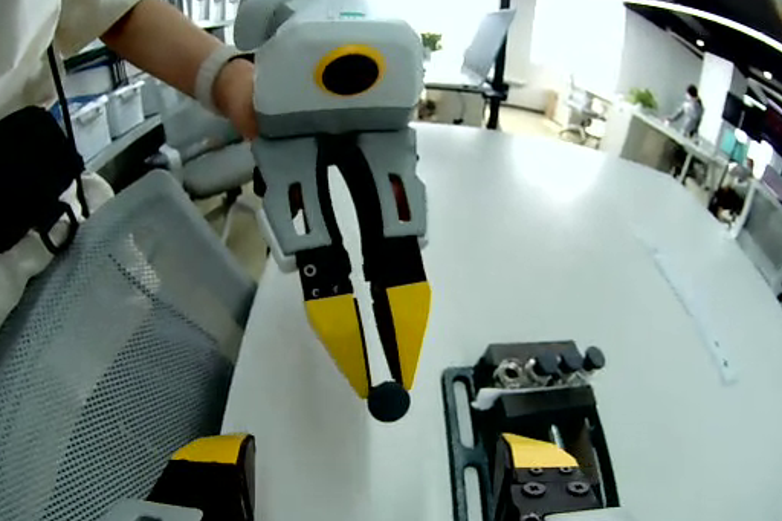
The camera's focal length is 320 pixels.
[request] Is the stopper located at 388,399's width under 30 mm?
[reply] Yep.
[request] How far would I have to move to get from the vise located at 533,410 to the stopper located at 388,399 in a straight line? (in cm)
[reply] 12.1 cm.
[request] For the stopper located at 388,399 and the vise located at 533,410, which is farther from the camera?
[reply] The vise.
